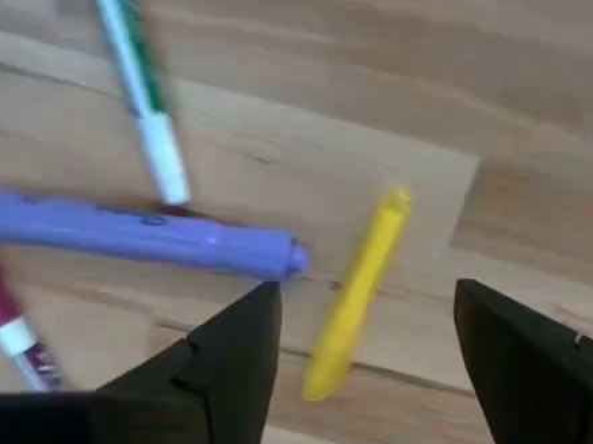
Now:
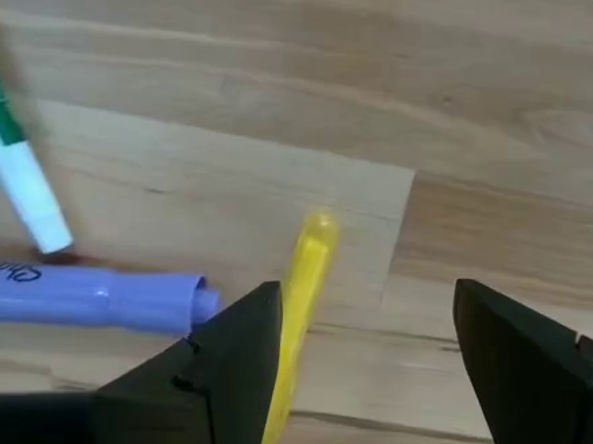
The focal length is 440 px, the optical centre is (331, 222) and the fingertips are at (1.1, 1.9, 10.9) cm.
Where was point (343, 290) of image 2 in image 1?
[410, 256]
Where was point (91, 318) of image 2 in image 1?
[202, 262]
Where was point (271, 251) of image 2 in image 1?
[352, 217]
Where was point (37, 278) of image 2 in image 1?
[162, 224]
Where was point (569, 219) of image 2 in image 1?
out of view
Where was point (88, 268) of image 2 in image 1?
[203, 220]
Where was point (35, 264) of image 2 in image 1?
[162, 213]
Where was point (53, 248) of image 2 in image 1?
[174, 202]
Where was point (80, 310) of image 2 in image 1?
[194, 255]
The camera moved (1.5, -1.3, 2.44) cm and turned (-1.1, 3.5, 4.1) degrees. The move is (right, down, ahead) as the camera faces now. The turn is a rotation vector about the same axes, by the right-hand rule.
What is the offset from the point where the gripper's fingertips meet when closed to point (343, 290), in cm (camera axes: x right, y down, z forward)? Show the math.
Same point in image 1: (410, 256)
Lens distortion: small
With the camera's turn undone = (410, 256) rotated by (1.1, -3.5, -4.1) degrees = (384, 243)
Shift in y = 243 - 290 = -47 px
Pixels from centre = 243 - 222 = 21 px
Depth = (focal length * move down - pixels from centre * move ahead) / shift = (440 * (-1.3) - 21 * 2.44) / (-47) = (-572 - 51.24) / (-47) = -623.24 / (-47) = 13.3 cm
Right of the camera = (x - centre x) * depth / focal length = (343 - 331) * 13.3 / 440 = 0.4 cm
Down from the camera = (y - centre y) * depth / focal length = (290 - 222) * 13.3 / 440 = 2.1 cm
Offset = (right, down, depth) - fingertips = (0.4, 2.1, 13.3) - (1.1, 1.9, 10.9) = (-0.7, 0.2, 2.4) cm
Would closing now pinch that exact spot? no
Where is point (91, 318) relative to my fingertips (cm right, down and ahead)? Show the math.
Same point in image 1: (202, 262)
Lens distortion: small
With the camera's turn undone = (202, 262) rotated by (1.1, -3.5, -4.1) degrees = (176, 264)
Shift in x = 176 - 91 = 85 px
Pixels from centre = 176 - 331 = -155 px
Depth = (focal length * move right - pixels from centre * move ahead) / shift = (440 * 1.5 - (-155) * 2.44) / 85 = (660 - (-378.2)) / 85 = 1038.2 / 85 = 12.2 cm
Right of the camera = (x - centre x) * depth / focal length = (91 - 331) * 12.2 / 440 = -6.7 cm
Down from the camera = (y - centre y) * depth / focal length = (318 - 222) * 12.2 / 440 = 2.7 cm
Offset = (right, down, depth) - fingertips = (-6.7, 2.7, 12.2) - (1.1, 1.9, 10.9) = (-7.8, 0.8, 1.3) cm
Would closing now pinch that exact spot? no
